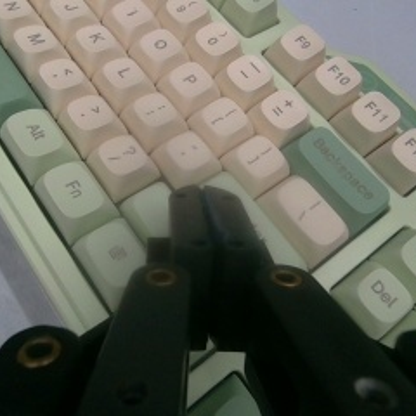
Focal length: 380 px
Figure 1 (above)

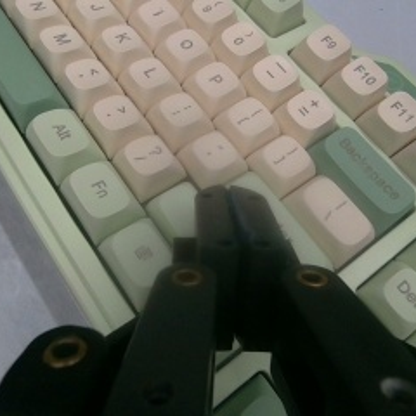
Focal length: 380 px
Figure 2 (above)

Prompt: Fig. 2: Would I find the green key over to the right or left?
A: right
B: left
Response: A: right

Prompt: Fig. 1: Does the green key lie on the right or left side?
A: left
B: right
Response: B: right

